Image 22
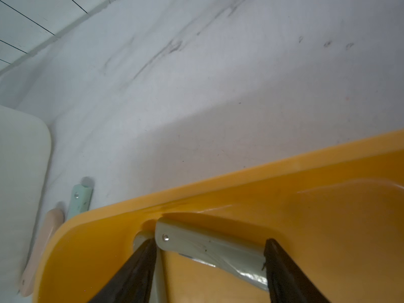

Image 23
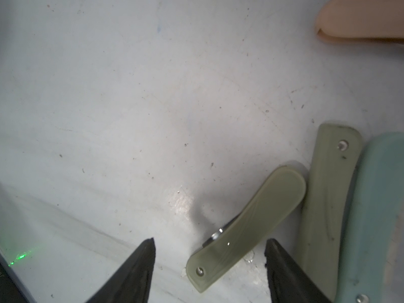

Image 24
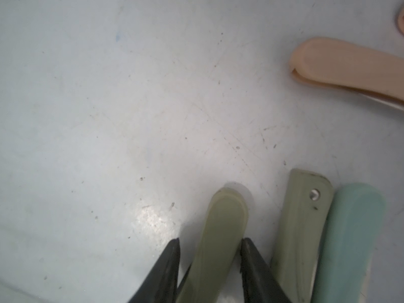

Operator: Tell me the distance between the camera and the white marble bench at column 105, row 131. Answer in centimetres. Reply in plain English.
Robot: About 10.9 centimetres.
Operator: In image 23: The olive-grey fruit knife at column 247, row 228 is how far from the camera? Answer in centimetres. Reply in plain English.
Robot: The camera is 10.8 centimetres from the olive-grey fruit knife at column 247, row 228.
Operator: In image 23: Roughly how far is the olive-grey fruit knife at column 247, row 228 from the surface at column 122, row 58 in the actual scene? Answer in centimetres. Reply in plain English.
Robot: My estimate is 15.5 centimetres.
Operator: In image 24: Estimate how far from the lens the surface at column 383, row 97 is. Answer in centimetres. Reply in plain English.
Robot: The surface at column 383, row 97 sits about 8.7 centimetres away.
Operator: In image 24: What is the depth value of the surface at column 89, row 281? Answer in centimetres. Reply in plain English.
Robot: It's roughly 10.5 centimetres from the lens.
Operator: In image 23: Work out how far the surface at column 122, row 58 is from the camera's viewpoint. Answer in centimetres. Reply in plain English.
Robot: Close to 14.3 centimetres.
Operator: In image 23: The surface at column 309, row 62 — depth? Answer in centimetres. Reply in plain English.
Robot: Maybe 10.4 centimetres.
